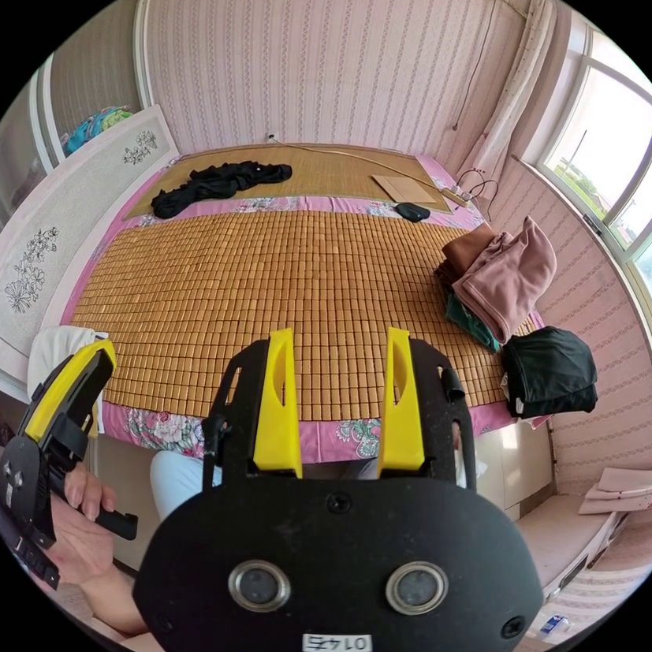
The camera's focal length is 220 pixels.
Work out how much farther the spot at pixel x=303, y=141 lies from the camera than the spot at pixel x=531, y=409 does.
42.9 inches

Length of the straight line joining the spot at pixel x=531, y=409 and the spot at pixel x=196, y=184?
73.2 inches

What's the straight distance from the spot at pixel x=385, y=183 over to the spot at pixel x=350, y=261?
32.6 inches

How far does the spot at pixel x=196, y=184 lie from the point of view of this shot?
39.4 inches

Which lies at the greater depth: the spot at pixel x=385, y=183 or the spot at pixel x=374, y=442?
The spot at pixel x=385, y=183

